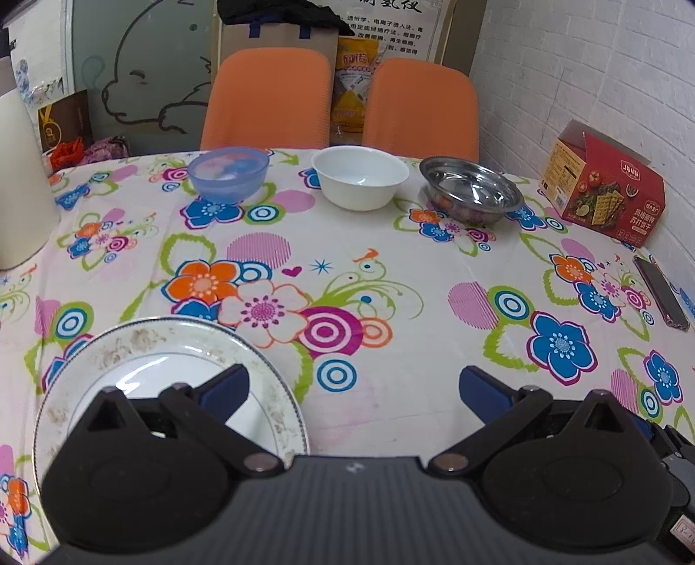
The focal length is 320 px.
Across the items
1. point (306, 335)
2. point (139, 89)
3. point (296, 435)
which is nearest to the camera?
point (296, 435)

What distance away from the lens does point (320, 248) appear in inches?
12.60

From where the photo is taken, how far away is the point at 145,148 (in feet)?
4.109

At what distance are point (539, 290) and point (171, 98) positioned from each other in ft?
5.253

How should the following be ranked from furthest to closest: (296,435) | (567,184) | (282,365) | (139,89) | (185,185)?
(139,89) > (567,184) > (185,185) > (282,365) > (296,435)

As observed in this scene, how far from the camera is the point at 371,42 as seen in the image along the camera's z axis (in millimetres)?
1035

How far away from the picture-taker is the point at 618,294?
0.344 meters

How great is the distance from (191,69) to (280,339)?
4.816 ft

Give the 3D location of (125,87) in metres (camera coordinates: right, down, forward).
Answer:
(-1.108, -0.957, 1.002)

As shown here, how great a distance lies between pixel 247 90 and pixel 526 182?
75.6 cm

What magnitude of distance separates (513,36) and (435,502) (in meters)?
1.331

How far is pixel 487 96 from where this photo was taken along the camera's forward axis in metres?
1.051

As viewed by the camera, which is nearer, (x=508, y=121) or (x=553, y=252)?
(x=553, y=252)

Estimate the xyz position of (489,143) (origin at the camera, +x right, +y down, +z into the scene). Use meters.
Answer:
(0.504, -0.563, 1.086)

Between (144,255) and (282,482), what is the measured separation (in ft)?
1.033

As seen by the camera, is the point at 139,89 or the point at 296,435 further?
the point at 139,89

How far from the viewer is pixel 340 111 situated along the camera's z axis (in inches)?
44.27

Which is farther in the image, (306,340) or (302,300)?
(302,300)

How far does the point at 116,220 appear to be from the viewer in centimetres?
31.2

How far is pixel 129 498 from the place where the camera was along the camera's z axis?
3.9 cm

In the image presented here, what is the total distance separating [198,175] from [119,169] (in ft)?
0.745

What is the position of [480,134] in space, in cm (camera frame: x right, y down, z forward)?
(49.5, -62.7, 114.1)

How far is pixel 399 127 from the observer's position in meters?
0.874
